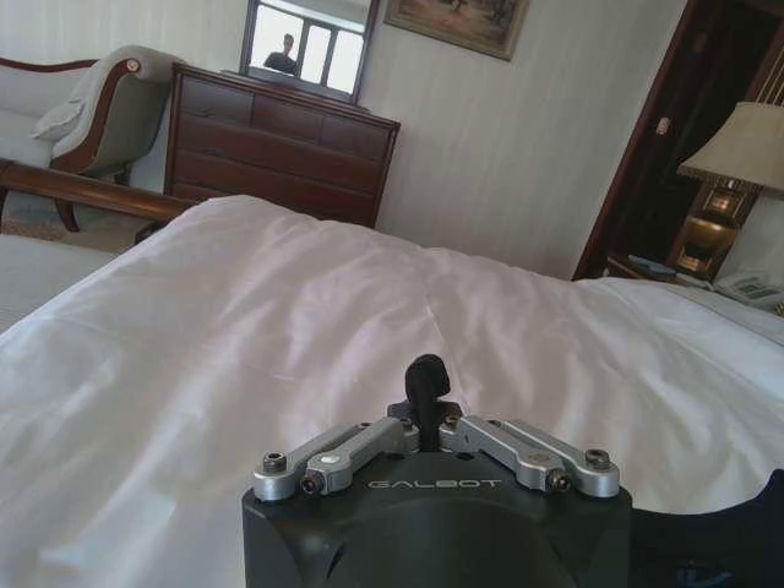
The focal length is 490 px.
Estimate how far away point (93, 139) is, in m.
2.216
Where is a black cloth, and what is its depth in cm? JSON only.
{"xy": [278, 61], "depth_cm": 280.6}
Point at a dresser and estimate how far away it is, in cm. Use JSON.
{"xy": [303, 152], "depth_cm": 257.6}
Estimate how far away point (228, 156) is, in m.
2.542
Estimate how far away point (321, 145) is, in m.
2.574
